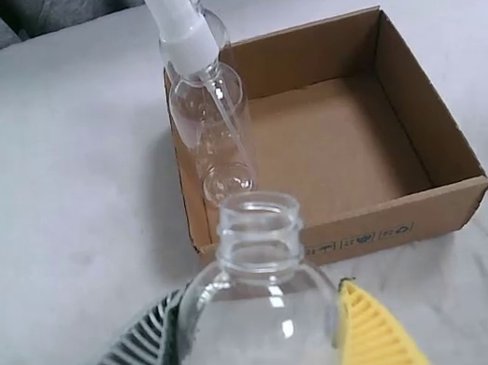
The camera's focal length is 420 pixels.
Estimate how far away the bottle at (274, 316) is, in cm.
10.6
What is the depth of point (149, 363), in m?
0.093
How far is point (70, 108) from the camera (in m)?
0.351
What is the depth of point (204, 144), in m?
0.240
